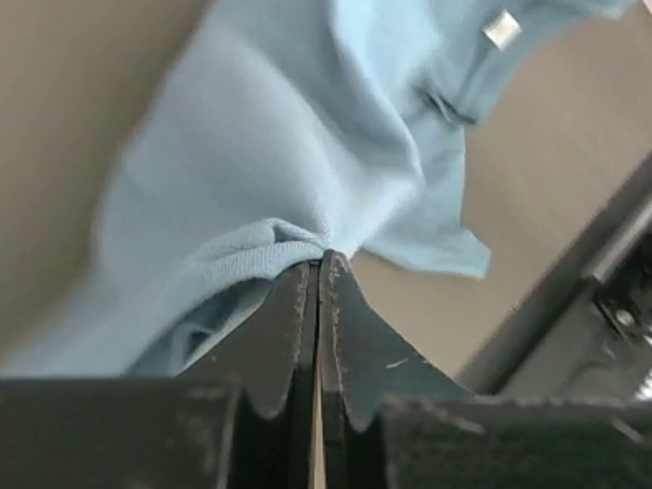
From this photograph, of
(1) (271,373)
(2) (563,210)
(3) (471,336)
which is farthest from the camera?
(2) (563,210)

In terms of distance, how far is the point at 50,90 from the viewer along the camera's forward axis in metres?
0.46

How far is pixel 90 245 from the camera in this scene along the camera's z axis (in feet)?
1.49

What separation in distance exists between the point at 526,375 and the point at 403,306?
0.14 m

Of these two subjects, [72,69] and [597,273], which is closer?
[72,69]

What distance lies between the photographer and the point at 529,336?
618mm

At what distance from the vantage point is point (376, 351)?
0.295ft

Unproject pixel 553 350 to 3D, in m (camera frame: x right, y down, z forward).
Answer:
(0.212, 0.097, 0.620)

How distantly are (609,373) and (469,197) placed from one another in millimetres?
223

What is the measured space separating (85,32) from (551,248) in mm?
467

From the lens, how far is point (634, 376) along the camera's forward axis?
0.66 metres

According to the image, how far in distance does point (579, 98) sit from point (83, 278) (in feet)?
1.78

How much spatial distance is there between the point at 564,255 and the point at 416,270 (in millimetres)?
180

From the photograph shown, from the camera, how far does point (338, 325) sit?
3.97 inches

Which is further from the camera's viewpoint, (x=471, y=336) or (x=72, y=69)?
(x=471, y=336)

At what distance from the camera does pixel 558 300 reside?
25.26 inches

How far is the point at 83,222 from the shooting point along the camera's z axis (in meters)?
0.45

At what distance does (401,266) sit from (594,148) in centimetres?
28.8

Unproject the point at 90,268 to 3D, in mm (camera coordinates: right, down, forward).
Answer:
(-164, 16, 451)

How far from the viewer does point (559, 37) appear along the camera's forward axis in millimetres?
704

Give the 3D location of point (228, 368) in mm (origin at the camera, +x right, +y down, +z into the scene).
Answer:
(-13, 16, 85)

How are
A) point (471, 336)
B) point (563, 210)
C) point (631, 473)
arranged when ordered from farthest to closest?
point (563, 210) → point (471, 336) → point (631, 473)

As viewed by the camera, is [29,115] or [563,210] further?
[563,210]
